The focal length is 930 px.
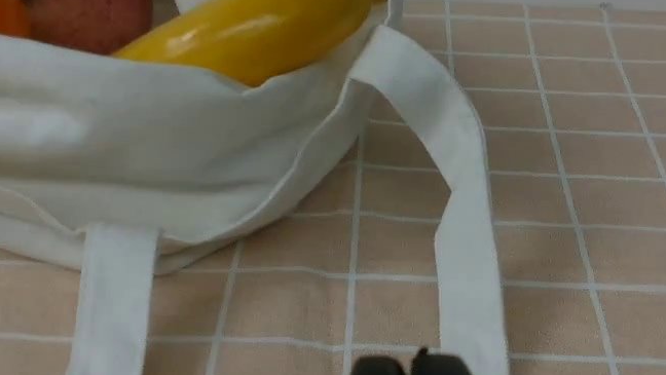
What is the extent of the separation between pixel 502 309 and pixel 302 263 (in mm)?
87

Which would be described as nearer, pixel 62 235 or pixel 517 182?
pixel 62 235

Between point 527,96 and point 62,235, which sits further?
point 527,96

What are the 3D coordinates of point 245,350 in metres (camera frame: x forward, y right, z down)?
(0.332, -0.031, 0.058)

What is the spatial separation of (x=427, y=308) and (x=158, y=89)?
0.132 metres

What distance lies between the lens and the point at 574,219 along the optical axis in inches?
15.59

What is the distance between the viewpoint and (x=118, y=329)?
1.039 ft

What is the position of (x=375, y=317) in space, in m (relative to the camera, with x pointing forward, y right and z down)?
(0.346, 0.016, 0.049)

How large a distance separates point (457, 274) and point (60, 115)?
0.145m

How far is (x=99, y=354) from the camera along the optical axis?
1.022ft

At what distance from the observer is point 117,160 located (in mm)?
291

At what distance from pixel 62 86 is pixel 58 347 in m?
0.103

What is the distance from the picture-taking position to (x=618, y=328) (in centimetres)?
34.2

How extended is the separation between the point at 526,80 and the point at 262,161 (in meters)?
0.225

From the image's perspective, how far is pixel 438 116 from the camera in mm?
309

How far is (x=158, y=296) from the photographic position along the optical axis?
1.162 feet

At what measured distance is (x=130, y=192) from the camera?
0.312 metres

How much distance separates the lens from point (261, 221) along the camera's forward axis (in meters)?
0.333

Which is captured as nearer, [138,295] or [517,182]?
[138,295]

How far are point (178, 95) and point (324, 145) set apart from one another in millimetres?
59

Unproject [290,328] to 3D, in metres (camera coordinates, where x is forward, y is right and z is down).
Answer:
(0.341, -0.015, 0.051)
